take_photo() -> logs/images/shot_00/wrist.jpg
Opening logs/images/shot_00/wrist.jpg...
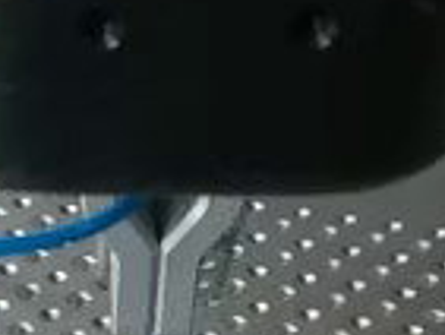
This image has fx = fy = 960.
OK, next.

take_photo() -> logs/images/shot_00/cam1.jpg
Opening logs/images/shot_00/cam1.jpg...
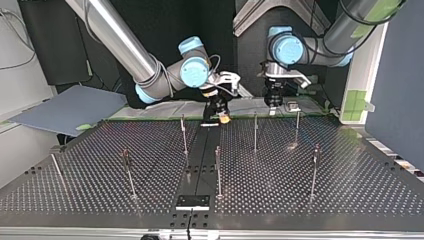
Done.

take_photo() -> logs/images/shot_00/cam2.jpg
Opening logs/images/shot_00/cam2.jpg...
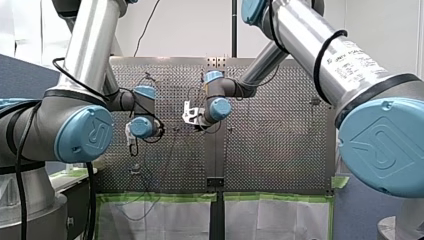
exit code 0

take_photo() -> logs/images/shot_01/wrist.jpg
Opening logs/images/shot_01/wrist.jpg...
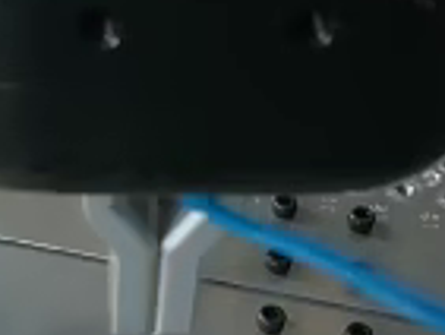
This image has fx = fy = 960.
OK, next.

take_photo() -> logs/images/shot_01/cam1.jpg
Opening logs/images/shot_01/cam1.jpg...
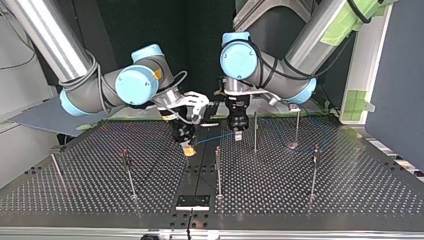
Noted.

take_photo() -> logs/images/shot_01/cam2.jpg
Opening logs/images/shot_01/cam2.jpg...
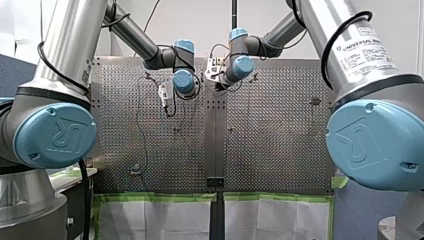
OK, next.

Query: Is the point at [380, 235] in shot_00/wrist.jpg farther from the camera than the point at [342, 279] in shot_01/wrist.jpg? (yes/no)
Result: yes
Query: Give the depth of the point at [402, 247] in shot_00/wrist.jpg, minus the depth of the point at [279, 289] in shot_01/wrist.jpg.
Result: 6.0 cm
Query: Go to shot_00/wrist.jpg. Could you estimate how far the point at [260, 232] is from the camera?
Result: 41.2 cm
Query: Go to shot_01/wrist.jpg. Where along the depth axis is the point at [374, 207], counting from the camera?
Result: 40.3 cm
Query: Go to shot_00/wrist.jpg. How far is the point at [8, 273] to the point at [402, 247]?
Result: 16.8 cm
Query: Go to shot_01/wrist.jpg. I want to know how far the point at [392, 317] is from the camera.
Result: 35.9 cm
